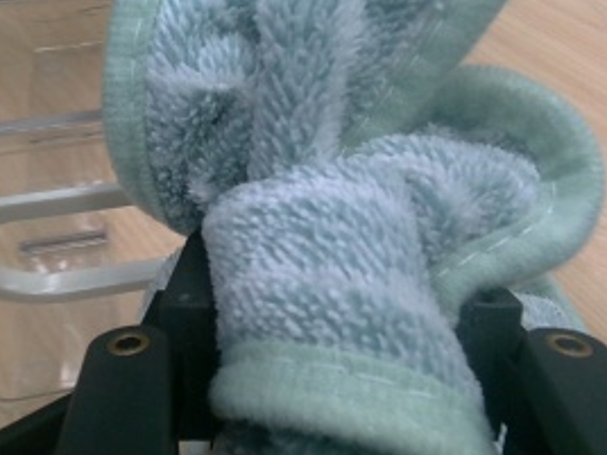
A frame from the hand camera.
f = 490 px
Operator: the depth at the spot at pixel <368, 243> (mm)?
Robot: 70 millimeters.
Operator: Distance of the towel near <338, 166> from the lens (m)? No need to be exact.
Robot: It's 0.08 meters away.
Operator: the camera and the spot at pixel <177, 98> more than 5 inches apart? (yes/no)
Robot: no
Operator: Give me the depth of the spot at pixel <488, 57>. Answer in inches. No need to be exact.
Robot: I'd say 14 inches.
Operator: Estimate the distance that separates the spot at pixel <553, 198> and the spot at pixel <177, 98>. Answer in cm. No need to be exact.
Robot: They're about 6 centimeters apart.
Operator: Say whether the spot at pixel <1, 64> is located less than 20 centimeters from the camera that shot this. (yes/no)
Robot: no
